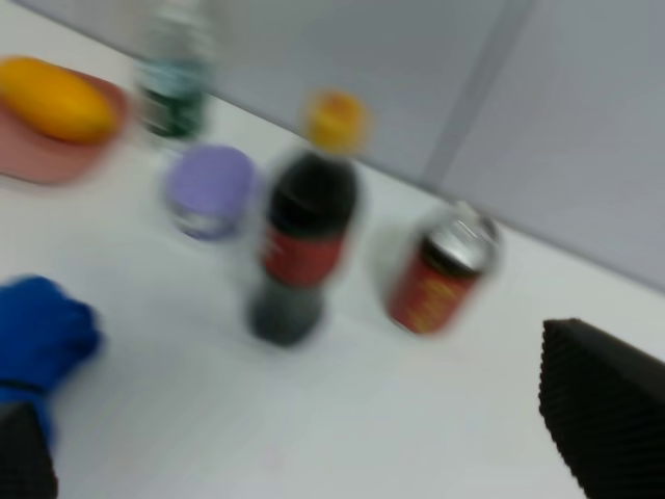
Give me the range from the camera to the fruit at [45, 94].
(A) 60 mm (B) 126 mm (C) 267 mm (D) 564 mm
(D) 564 mm
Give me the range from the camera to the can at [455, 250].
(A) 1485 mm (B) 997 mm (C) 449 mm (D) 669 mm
(C) 449 mm
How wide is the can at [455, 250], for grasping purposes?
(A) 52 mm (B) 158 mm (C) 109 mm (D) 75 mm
(A) 52 mm
